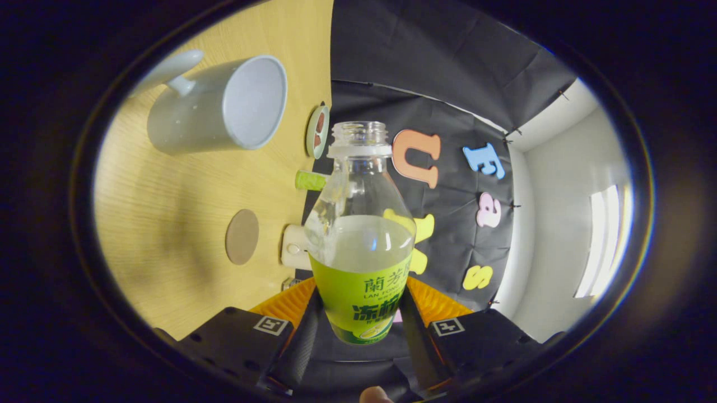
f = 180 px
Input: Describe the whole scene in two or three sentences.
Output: A wide-angle view, turned on its side, shows a gripper holding a clear bottle with a green label. A light wooden table with a pale mug, a round brown disc and a few small items is on the left. Behind it, colourful letters are attached to black cloth, with a white wall beyond.
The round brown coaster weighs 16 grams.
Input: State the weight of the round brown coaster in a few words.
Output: 16 grams
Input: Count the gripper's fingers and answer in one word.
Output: Two
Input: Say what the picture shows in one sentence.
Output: A gripper holds an open plastic bottle with a green label near a wooden table.
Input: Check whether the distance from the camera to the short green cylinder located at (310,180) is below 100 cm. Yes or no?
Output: Yes.
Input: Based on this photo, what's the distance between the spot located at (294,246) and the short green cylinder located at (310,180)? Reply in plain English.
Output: Estimated: 22.7 cm.
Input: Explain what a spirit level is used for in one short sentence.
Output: A spirit level is used to check whether a surface is horizontal or vertical.
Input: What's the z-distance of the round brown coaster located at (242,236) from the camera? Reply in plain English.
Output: Around 28.2 cm.
